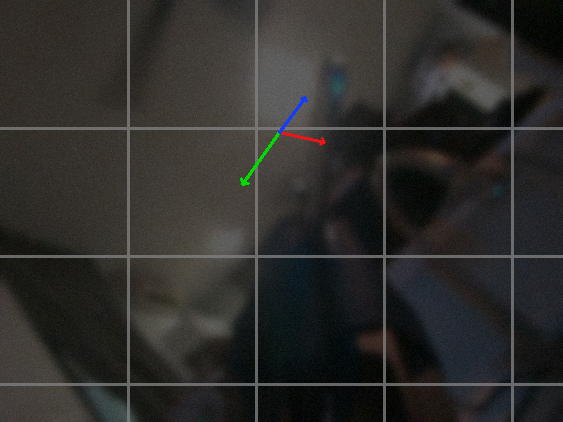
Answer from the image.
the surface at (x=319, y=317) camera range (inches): 2.5
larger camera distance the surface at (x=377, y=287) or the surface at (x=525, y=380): surface at (x=525, y=380)
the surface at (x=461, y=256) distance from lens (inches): 21.3
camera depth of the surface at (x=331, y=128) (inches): 3.1
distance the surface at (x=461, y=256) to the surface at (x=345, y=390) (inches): 21.3
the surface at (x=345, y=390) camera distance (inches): 2.5
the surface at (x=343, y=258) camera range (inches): 3.0
